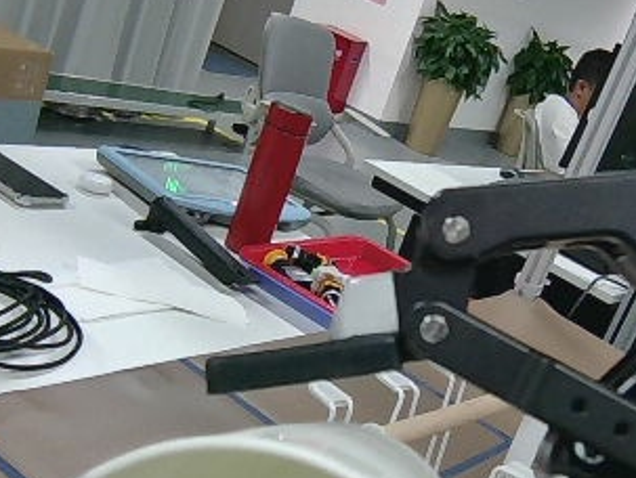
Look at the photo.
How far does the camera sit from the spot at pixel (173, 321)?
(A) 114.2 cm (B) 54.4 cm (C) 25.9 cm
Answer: A
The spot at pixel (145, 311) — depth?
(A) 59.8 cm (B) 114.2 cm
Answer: B
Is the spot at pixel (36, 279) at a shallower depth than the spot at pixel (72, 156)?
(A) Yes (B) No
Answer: A
